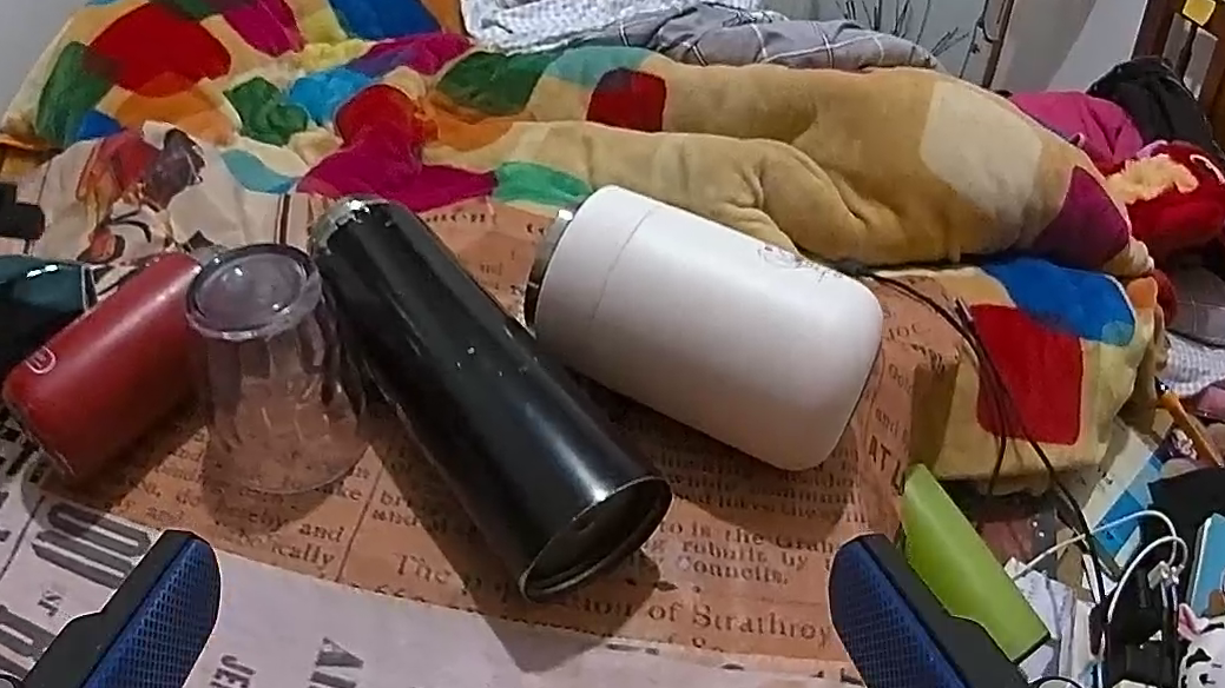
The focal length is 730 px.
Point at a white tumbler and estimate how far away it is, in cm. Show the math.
Position in the image: (713, 328)
Opposite edges: (661, 413), (737, 233)
Apparent span = sqrt((737 - 661)**2 + (413 - 233)**2) = 195 px
Actual span ~ 7.7 cm
Distance = focal length * actual span / apparent span = 730 * 7.7 / 195 = 28.8 cm
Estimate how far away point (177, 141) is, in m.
0.553
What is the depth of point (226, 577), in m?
0.256
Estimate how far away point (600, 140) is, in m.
0.669
